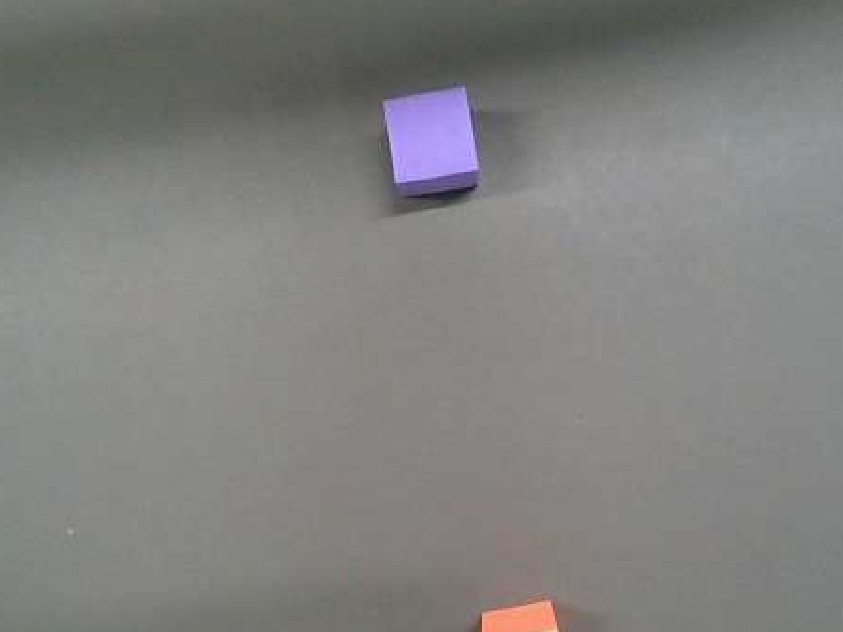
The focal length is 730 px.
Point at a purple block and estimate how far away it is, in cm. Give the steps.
Location: (430, 135)
Endpoints: (391, 149), (473, 136)
Apparent span = √((473 − 391)² + (149 − 136)²) = 83 px
Physical span ≈ 6.1 cm
Depth = focal length × physical span / apparent span = 730 × 6.1 / 83 = 53.7 cm
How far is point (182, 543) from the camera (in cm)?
63.7
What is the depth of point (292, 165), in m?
0.59
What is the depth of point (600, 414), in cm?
60.2
